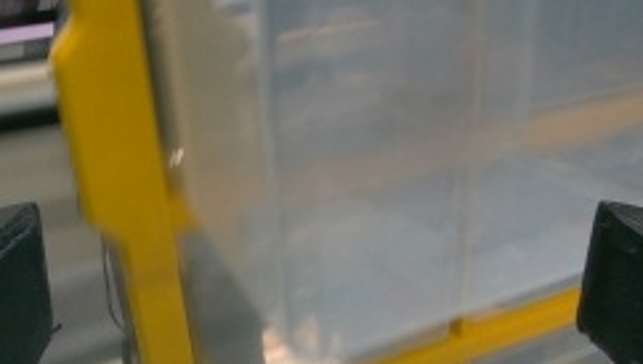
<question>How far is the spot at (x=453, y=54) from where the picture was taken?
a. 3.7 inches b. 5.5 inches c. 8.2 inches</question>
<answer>c</answer>
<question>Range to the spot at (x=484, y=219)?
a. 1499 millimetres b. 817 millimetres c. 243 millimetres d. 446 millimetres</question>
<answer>c</answer>
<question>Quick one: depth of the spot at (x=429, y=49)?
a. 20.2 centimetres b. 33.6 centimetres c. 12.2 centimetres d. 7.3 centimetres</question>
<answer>a</answer>
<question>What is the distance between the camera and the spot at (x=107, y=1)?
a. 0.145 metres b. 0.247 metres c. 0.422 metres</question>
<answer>a</answer>
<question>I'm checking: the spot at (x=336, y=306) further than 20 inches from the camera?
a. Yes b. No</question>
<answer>b</answer>
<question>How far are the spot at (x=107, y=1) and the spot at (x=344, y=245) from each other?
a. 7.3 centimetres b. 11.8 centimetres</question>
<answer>b</answer>
